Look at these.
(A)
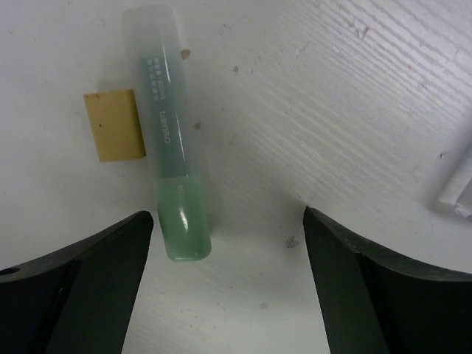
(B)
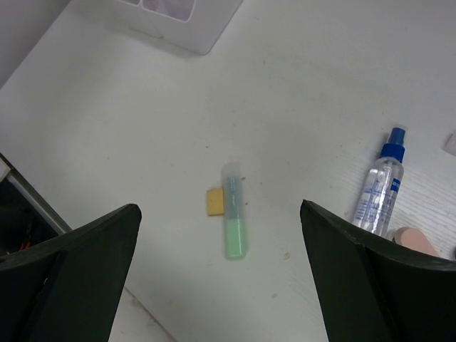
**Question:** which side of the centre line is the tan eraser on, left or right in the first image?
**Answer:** Left.

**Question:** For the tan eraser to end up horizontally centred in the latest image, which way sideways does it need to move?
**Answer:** Left.

